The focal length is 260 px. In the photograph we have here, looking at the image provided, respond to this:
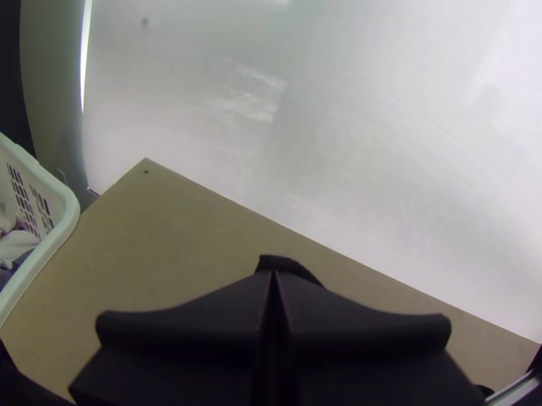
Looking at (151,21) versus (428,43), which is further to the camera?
(151,21)

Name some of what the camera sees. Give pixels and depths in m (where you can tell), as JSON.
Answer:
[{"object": "dark shirt", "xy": [285, 263]}, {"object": "white laundry basket", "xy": [64, 219], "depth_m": 0.243}]

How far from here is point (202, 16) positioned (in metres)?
0.324

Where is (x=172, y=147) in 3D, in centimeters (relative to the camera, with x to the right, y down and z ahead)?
(-20.5, -11.6, 50.4)

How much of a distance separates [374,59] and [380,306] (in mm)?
340

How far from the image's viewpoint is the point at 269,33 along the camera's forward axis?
0.317 meters

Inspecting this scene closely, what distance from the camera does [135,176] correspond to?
34.3cm

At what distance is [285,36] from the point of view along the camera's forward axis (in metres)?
0.313

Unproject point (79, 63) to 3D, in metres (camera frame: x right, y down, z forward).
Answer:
(-0.485, -0.357, 0.452)

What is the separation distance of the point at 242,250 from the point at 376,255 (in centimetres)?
31.4

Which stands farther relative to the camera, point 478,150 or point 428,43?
point 478,150

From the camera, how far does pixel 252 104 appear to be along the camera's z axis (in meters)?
0.396

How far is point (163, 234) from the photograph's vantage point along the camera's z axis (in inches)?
11.61

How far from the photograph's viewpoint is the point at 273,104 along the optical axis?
1.268 feet

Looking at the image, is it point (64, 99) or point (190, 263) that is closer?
point (190, 263)

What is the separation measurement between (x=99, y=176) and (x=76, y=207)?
50.2cm

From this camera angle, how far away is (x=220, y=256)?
0.990 feet

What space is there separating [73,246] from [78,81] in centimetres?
52.2
